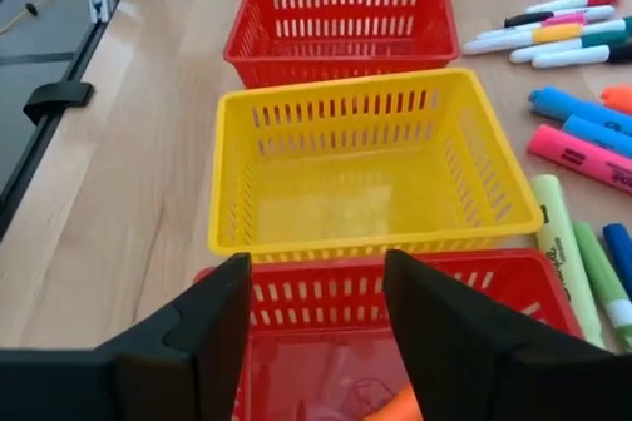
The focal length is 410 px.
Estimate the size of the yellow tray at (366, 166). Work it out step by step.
Real size ≈ 14.9 cm
Opposite edges: (214, 175), (513, 155)
Size in pixels = √((513 − 214)² + (175 − 155)²) = 300 px
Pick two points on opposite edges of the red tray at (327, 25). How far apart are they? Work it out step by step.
Real size ≈ 15.2 cm
Opposite edges: (230, 34), (452, 12)
Size in pixels = √((452 − 230)² + (34 − 12)²) = 223 px
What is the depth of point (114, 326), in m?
0.232
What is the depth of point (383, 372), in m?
0.199
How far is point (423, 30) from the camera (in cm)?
31.8
